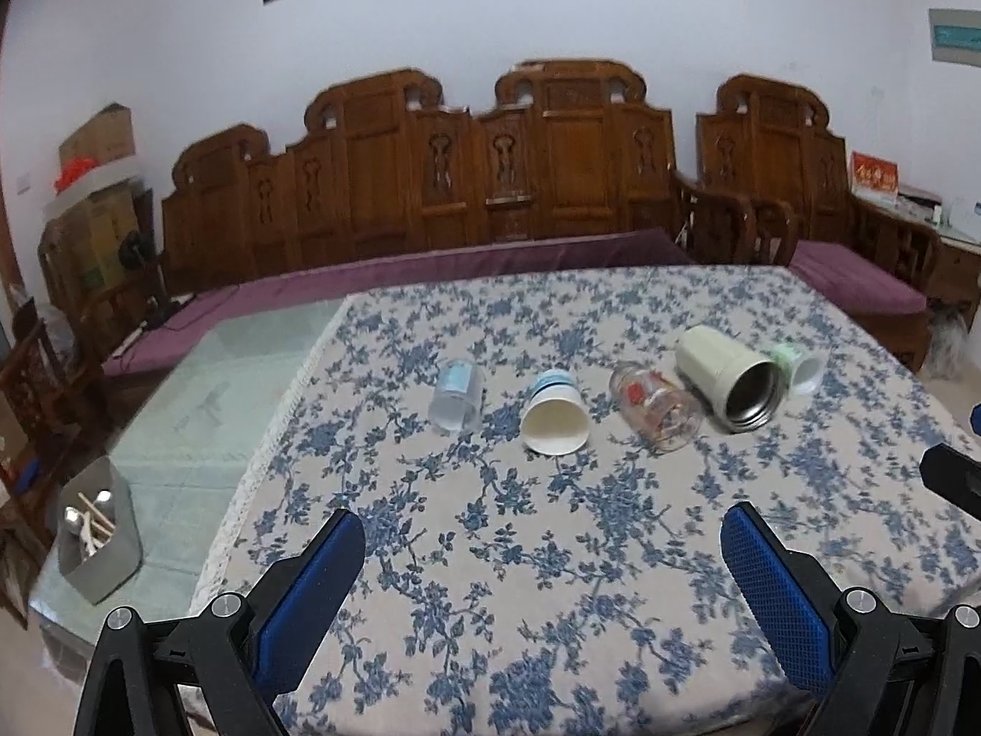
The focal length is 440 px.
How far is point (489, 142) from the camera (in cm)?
133.8
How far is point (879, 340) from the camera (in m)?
1.071
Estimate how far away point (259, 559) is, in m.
0.345
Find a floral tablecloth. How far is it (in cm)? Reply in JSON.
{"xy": [545, 579], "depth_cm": 34.5}
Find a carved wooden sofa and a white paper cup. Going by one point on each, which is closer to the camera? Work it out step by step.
Carved wooden sofa: pixel (473, 184), depth ≈ 138.7 cm
White paper cup: pixel (555, 417), depth ≈ 45.0 cm
Comparison: 45.0 < 138.7
Closer: white paper cup
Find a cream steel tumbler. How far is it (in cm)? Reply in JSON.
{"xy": [729, 376], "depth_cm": 44.3}
